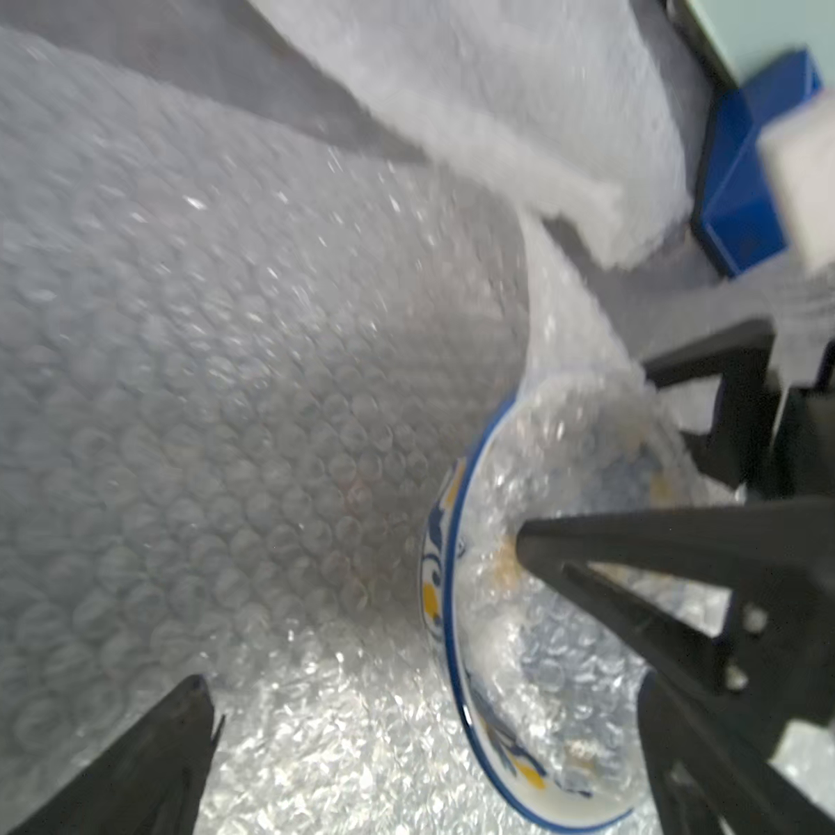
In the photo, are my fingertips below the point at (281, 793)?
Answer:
No.
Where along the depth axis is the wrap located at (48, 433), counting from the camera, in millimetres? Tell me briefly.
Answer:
Approximately 103 mm.
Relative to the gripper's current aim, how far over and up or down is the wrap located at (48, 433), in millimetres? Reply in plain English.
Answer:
83 mm to the left and 39 mm up in the gripper's frame.
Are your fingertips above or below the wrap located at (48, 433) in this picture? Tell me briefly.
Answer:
In the picture, the fingertips are below the wrap located at (48, 433).
